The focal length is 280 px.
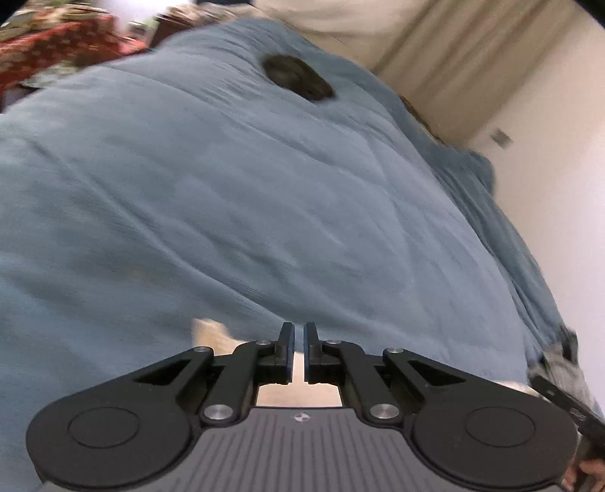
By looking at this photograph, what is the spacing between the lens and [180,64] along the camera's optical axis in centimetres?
42.0

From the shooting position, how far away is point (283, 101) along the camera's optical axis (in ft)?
1.966

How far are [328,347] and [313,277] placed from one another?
16.1 centimetres

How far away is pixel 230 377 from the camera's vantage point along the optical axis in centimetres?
7.7

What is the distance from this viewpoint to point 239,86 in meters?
0.509

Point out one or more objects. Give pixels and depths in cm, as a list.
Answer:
- blue blanket (265,208): 29.2 cm
- cream knit sweater (210,333): 17.9 cm

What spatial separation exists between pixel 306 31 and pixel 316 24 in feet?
0.237

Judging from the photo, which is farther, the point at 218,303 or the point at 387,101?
the point at 387,101

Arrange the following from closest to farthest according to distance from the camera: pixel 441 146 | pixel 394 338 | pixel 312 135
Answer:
pixel 394 338, pixel 312 135, pixel 441 146

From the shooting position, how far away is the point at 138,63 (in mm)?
351

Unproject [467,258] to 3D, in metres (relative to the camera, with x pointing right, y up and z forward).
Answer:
(0.290, 0.010, 0.438)

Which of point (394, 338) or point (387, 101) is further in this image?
point (387, 101)

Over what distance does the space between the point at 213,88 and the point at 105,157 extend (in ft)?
1.039

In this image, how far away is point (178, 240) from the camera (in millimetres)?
209

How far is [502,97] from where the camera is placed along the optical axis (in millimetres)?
1221

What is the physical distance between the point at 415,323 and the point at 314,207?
0.180m

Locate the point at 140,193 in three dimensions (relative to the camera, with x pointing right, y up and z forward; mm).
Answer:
(-138, 59, 205)

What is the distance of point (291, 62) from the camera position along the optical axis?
2.658ft
